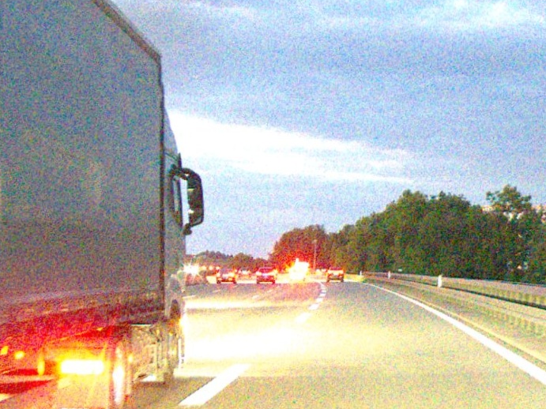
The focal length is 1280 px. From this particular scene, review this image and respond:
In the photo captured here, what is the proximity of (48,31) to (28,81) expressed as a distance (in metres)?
0.87

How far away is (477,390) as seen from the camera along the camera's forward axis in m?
15.4

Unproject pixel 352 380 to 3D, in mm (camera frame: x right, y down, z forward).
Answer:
(1059, 2259, 17094)

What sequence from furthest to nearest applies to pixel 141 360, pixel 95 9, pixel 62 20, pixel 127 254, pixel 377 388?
1. pixel 377 388
2. pixel 141 360
3. pixel 127 254
4. pixel 95 9
5. pixel 62 20

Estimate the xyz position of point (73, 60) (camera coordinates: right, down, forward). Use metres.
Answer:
(-1.68, -1.16, 11.15)

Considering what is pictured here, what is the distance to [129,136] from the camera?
13659 millimetres

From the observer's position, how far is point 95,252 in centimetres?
1183

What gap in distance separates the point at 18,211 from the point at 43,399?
8.42 ft

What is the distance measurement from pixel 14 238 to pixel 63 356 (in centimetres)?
235

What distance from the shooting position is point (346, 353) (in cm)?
2241

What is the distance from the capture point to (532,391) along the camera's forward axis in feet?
50.2

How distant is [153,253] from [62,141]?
4.71 meters

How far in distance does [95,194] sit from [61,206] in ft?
3.44

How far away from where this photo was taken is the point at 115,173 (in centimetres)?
1280

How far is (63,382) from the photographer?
37.2ft

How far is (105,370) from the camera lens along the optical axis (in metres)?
12.4

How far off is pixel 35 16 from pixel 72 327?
100 inches

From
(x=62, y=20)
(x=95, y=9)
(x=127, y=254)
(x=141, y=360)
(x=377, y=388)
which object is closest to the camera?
(x=62, y=20)

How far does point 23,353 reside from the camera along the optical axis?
1136cm

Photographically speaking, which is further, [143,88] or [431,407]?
[143,88]

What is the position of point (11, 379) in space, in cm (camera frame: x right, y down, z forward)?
(-228, 147, 1145)
